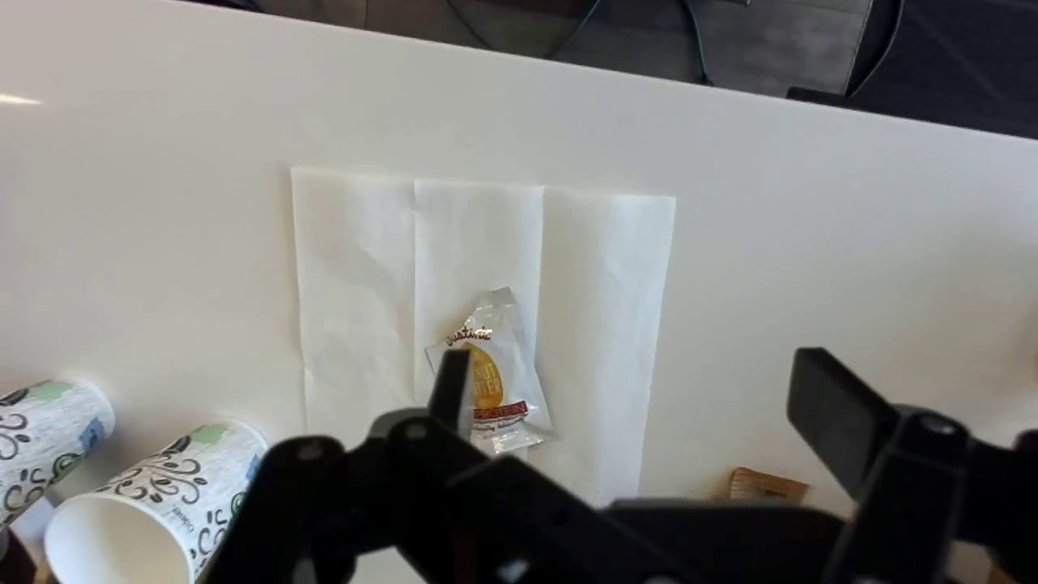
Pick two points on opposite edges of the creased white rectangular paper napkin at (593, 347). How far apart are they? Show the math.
Physical size ≈ 7.5 cm
Edges: (538, 343), (654, 352)
Size in the image = sqrt((654 - 538)^2 + (352 - 343)^2) = 116 px
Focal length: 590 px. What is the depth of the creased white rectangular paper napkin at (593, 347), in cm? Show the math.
Distance = focal length * physical size / size in the image = 590 * 7.5 / 116 = 38.1 cm
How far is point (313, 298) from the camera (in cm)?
40.0
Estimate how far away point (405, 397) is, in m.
0.416
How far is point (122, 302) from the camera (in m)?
0.419
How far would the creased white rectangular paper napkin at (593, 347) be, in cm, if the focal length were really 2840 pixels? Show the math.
Distance = focal length * physical size / size in the image = 2840 * 7.5 / 116 = 183.6 cm
